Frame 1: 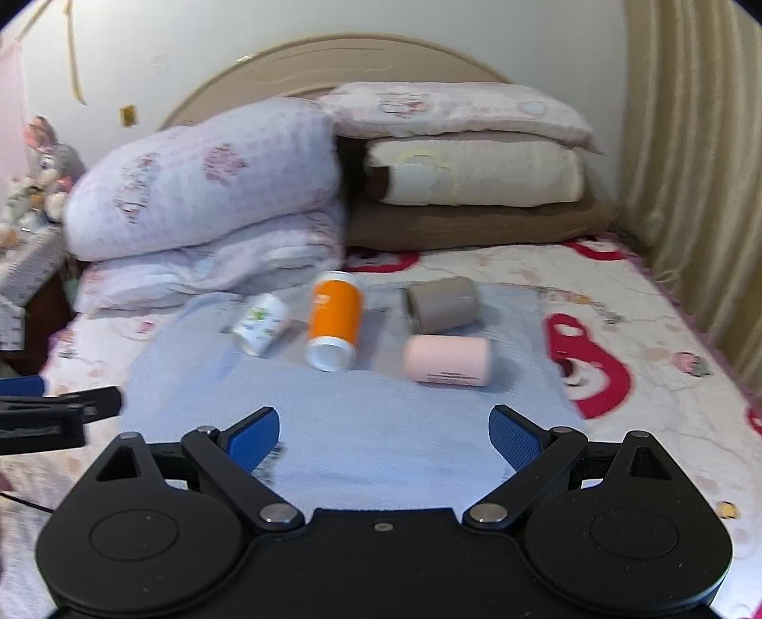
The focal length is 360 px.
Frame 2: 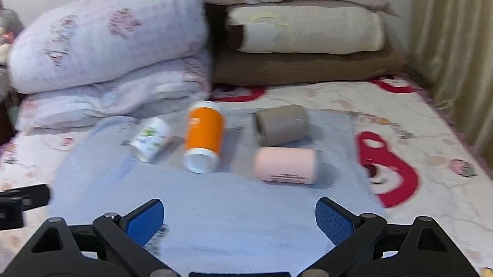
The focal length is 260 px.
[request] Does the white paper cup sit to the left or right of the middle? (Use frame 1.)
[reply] left
